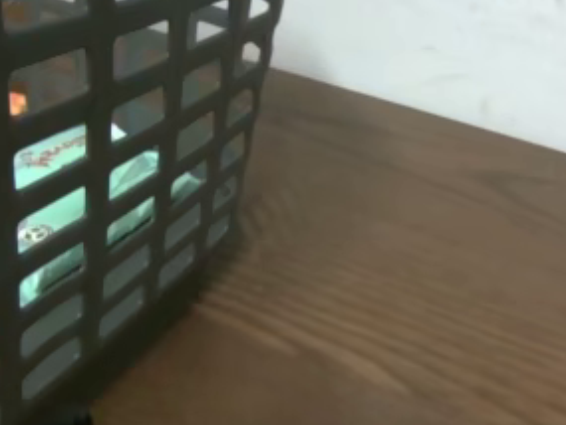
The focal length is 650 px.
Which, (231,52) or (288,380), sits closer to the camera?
(231,52)

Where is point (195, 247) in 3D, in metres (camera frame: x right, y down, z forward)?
(-0.039, 0.016, 0.313)

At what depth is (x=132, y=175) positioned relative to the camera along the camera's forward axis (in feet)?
0.791

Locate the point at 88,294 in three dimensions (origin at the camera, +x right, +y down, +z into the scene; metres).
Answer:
(-0.067, 0.029, 0.241)

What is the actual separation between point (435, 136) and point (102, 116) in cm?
40.9

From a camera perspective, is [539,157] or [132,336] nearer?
[132,336]

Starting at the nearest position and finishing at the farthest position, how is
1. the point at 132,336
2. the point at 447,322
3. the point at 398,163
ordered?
1. the point at 132,336
2. the point at 447,322
3. the point at 398,163

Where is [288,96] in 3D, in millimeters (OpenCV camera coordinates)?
(8, -106, 595)

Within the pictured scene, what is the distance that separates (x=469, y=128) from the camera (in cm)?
58.1

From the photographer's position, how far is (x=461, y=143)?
21.69 inches

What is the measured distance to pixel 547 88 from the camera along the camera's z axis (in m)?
0.541

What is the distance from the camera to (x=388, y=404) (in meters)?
0.306

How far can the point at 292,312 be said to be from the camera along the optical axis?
356mm

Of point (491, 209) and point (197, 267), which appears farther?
point (491, 209)

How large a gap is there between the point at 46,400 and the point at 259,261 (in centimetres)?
16.1

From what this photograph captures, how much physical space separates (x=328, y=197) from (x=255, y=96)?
17.5 centimetres

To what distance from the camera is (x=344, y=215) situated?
17.31 inches

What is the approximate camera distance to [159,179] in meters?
0.246

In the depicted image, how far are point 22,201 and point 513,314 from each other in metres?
0.281

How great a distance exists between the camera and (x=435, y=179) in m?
0.495

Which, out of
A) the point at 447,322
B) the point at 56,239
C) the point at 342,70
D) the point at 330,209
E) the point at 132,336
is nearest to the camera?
the point at 56,239

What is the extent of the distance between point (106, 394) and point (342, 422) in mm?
106

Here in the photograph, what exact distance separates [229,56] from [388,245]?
20.3 cm
